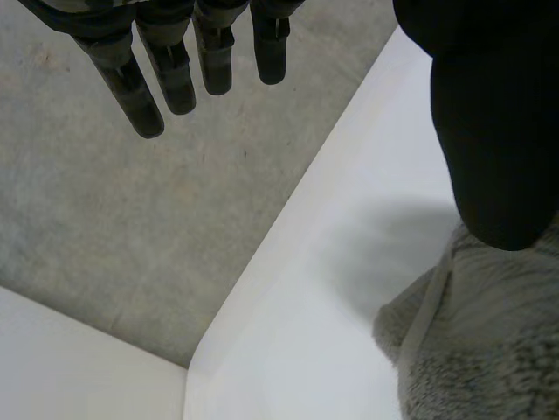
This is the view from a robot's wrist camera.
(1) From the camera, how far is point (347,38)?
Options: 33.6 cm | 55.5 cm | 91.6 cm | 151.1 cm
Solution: 55.5 cm
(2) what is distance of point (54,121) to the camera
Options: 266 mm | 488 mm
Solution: 488 mm
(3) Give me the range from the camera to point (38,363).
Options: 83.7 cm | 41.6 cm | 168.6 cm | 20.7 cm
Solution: 41.6 cm
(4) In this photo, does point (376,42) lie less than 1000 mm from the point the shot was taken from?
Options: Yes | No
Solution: Yes
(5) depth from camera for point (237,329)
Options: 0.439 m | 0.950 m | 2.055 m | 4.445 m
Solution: 0.439 m
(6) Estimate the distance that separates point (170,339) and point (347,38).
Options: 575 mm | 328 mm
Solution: 575 mm
